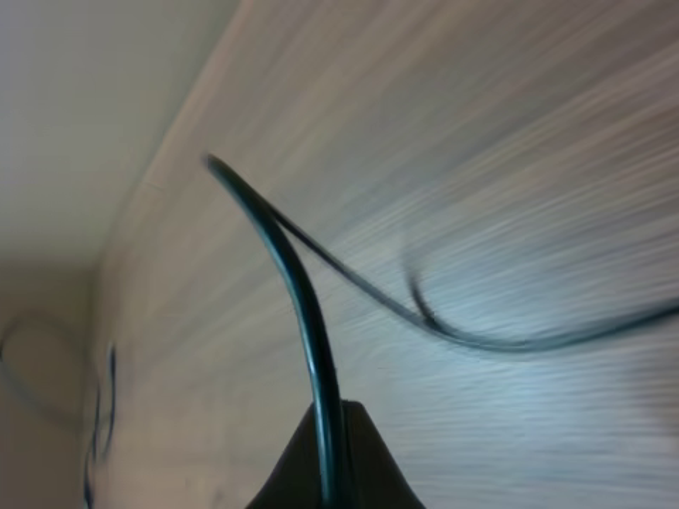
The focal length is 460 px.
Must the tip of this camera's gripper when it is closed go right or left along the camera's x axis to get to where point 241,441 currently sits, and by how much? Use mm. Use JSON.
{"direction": "left", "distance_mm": 59}

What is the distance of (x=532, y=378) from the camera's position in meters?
0.131

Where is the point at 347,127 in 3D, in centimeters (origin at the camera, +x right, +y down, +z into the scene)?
(0.4, -6.1, 22.1)

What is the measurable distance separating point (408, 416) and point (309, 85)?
0.181 metres

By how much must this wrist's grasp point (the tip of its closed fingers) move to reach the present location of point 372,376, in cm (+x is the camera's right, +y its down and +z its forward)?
(1.4, 1.5, 9.2)

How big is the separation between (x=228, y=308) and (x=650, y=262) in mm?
257

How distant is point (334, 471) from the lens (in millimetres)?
66

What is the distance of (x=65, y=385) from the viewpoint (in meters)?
0.812

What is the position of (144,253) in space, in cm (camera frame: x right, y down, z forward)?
(-22.4, -0.1, 52.7)

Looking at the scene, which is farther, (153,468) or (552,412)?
(153,468)

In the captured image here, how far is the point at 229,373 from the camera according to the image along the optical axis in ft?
0.989

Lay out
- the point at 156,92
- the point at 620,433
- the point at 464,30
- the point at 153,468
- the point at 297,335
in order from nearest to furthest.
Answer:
the point at 620,433
the point at 464,30
the point at 297,335
the point at 153,468
the point at 156,92

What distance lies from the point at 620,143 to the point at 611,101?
1.2cm

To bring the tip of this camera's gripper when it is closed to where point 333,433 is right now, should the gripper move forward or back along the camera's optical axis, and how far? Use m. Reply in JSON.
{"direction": "back", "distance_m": 0.020}

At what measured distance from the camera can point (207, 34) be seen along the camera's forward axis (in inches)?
15.59

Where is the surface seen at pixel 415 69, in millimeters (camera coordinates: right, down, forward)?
(31, -75, 185)

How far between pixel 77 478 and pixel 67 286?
0.341 meters

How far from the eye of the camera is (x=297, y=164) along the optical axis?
256 millimetres

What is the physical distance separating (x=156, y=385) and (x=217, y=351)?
154mm

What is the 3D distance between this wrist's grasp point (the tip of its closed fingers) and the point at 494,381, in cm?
6.7

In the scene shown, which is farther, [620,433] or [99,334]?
[99,334]

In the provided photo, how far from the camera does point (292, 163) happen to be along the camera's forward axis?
0.261 metres

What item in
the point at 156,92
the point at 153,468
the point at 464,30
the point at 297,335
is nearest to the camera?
the point at 464,30

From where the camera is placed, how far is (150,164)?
21.83 inches

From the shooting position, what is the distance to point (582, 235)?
12.4 cm

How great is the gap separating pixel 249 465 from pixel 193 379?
11.4 centimetres
